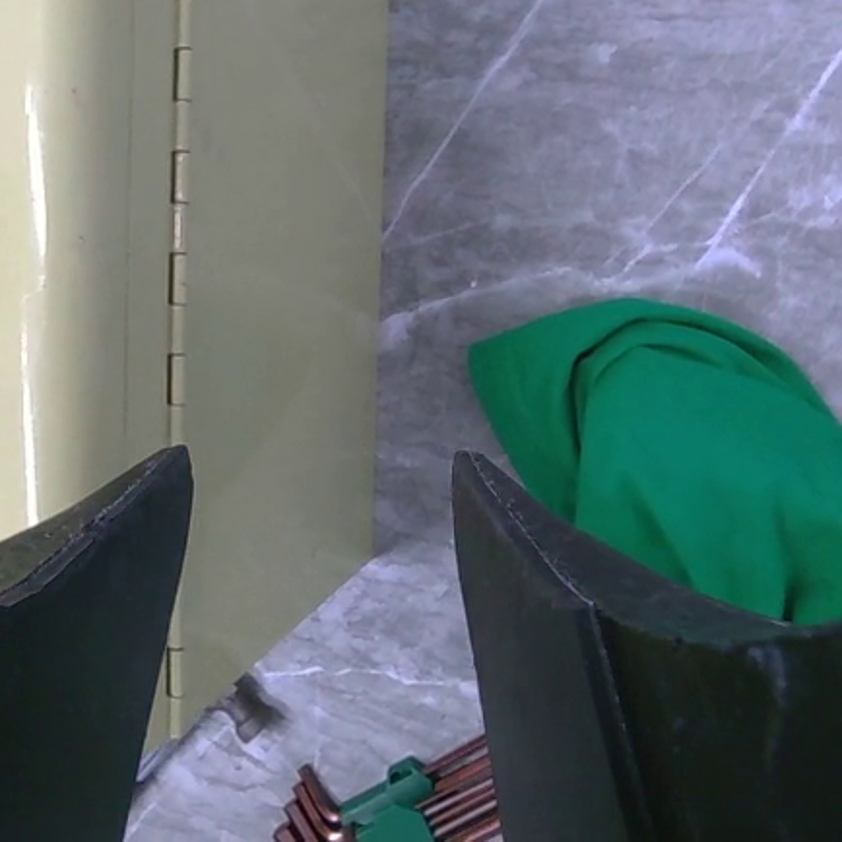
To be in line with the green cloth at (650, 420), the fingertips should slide 11.2 cm right.
